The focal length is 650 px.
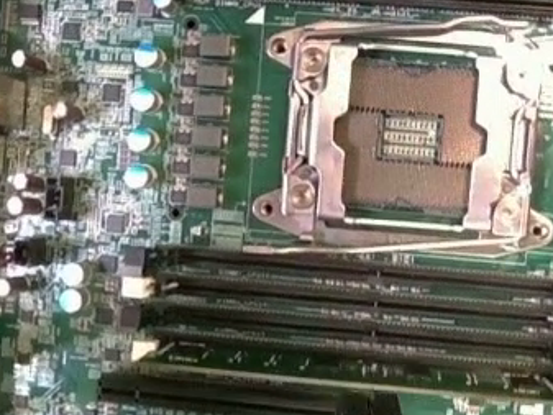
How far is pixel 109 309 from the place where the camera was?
0.767ft

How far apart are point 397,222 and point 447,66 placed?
2.17 inches

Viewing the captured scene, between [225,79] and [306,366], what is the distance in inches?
3.97

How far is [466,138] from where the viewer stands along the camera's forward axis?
0.214m

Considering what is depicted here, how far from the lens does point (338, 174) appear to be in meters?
0.214

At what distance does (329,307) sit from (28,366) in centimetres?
11.2

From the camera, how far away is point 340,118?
0.719ft

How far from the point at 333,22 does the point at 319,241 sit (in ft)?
0.248

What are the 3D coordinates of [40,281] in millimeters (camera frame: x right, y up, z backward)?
(-85, -27, -238)

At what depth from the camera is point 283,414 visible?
220 mm

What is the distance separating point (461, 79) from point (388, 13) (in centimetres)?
3.4

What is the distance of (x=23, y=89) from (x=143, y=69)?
0.145 feet

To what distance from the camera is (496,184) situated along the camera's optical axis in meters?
0.210

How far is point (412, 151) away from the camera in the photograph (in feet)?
0.713

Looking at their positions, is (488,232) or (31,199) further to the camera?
(31,199)

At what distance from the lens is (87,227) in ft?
0.772

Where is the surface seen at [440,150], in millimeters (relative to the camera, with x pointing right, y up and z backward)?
(55, 19, -215)

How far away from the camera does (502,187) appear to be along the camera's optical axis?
0.213 meters

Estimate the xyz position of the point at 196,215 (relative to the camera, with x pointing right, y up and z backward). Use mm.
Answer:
(-28, -3, -230)

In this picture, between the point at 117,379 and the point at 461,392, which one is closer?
the point at 461,392
